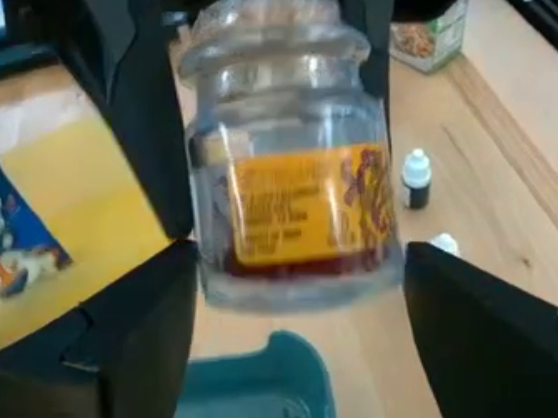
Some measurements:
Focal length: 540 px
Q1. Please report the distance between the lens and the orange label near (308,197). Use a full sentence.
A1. Relative to the camera, the orange label near (308,197) sits at a depth of 9.9 cm.

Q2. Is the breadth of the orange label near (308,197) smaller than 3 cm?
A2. Yep.

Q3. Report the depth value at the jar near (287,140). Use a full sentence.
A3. Relative to the camera, the jar near (287,140) sits at a depth of 10.0 cm.

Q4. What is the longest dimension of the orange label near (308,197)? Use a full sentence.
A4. Taking its longest dimension, the orange label near (308,197) measures about 3.2 cm.

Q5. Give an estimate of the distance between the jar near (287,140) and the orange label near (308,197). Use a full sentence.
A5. A string stretched from the jar near (287,140) to the orange label near (308,197) would measure 1.1 cm.

